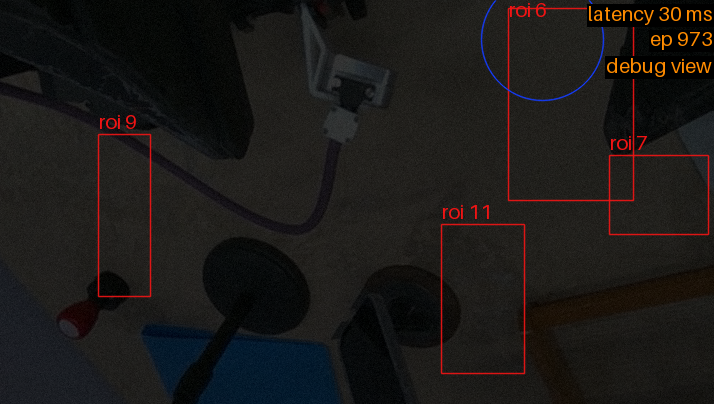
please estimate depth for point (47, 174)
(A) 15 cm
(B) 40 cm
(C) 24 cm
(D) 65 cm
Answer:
D
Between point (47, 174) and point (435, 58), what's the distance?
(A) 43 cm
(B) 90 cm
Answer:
A
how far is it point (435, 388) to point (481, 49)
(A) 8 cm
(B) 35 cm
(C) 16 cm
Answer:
B
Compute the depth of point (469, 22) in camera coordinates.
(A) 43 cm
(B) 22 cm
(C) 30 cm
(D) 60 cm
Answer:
A
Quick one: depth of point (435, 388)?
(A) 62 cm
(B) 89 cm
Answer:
A
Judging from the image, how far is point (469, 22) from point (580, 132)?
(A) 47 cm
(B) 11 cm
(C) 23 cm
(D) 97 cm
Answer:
B
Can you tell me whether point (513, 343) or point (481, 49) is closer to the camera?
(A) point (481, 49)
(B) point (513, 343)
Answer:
A
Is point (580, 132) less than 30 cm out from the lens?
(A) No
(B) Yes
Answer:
A
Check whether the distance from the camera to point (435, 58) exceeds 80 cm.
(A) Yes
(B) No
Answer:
B
